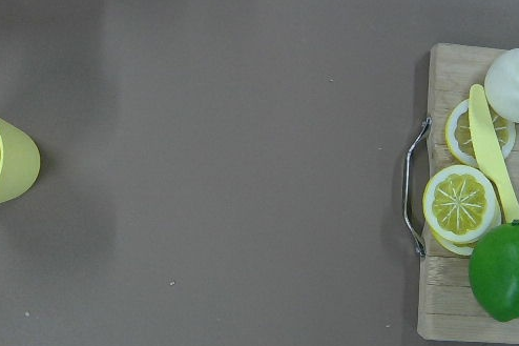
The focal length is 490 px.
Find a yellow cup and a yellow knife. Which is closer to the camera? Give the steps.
Yellow cup: pixel (11, 170), depth ≈ 31.5 cm
Yellow knife: pixel (484, 139), depth ≈ 38.7 cm
Depths: 31.5 < 38.7
Closer: yellow cup
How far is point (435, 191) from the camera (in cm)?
37.1
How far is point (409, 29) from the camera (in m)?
0.415
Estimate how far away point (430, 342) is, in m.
0.393
